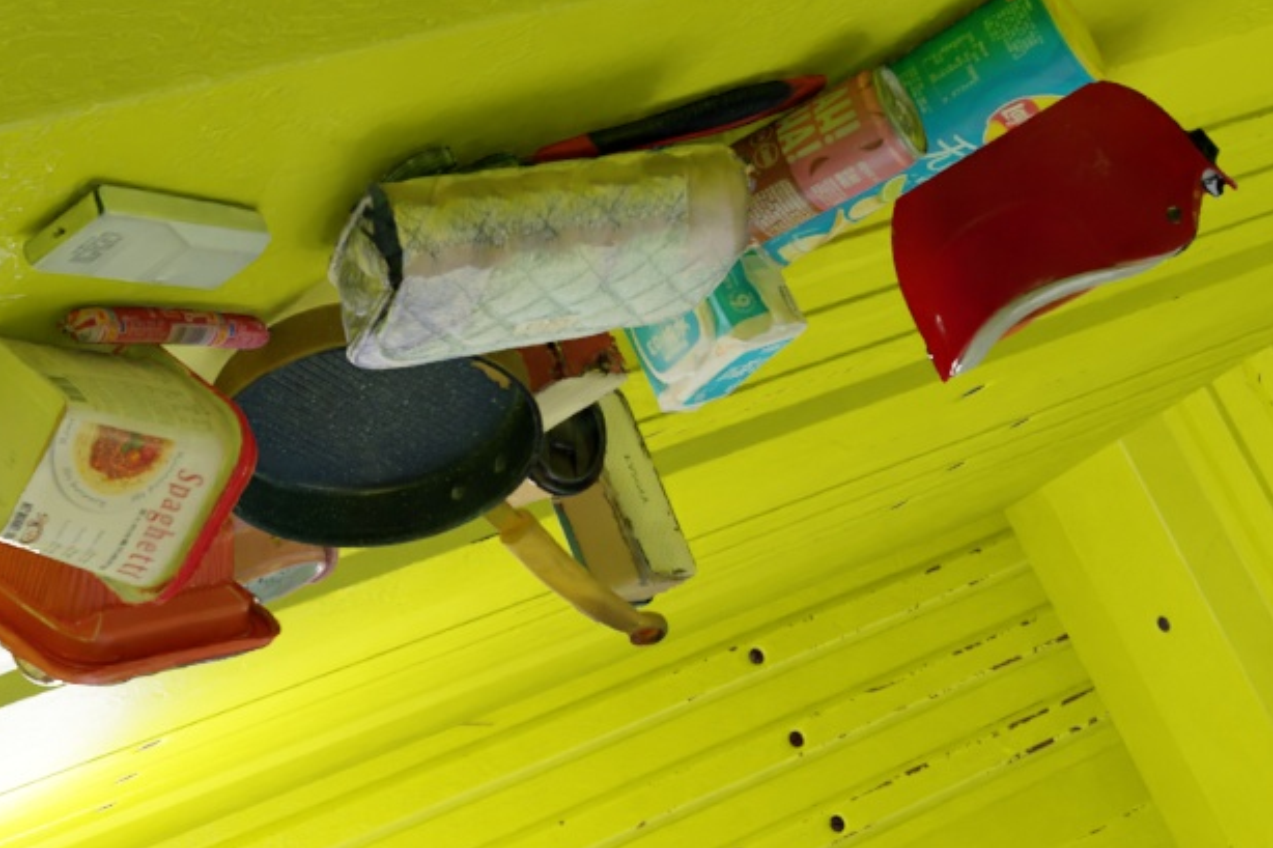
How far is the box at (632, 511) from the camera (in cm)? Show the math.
Endpoints: (580, 414), (657, 596)
True size ≈ 15.1 cm
Apparent size = √((657 - 580)² + (596 - 414)²) = 198 px
Focal length ≈ 1900 px
Distance from the camera = focal length · true size / apparent size = 1900 · 15.1 / 198 = 144.9 cm
